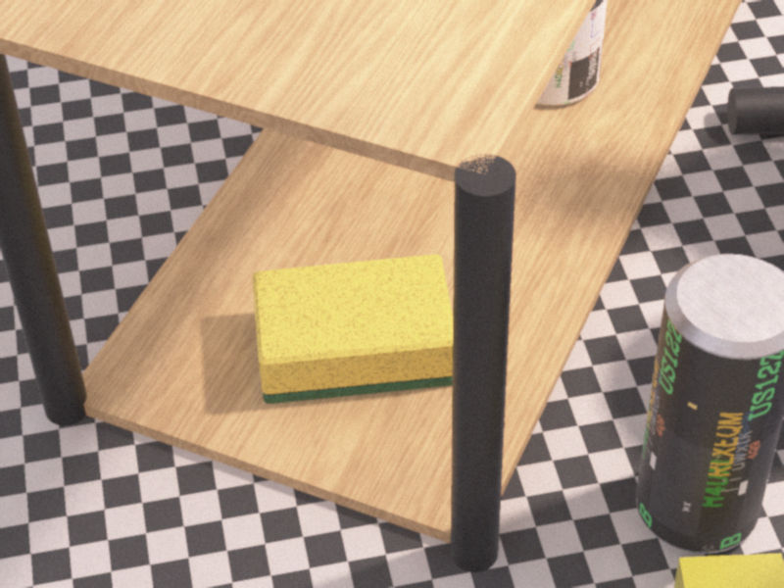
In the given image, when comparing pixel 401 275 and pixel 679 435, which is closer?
pixel 679 435

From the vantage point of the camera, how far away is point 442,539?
27.97 inches

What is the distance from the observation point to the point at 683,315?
24.31 inches

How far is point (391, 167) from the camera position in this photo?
2.829 feet

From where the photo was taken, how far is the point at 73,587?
2.293 feet

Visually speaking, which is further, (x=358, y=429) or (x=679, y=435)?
(x=358, y=429)

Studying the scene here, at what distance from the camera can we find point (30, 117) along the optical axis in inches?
35.69

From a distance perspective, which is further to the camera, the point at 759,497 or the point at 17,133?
the point at 759,497

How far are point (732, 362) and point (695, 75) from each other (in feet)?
1.093

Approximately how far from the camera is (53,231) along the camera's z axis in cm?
84.5

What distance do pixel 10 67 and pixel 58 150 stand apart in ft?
0.262

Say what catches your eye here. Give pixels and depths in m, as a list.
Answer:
- sponge (353, 328): 0.745 m

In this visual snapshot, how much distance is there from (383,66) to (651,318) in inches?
10.31

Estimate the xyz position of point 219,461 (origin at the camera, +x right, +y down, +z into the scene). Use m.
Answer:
(-0.077, 0.075, 0.742)

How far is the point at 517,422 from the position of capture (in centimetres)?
74.5

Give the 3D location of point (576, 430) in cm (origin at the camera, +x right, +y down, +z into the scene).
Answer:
(8.4, 6.2, 75.1)

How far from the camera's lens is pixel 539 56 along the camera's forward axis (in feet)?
1.932

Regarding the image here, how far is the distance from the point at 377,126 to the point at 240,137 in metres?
0.337
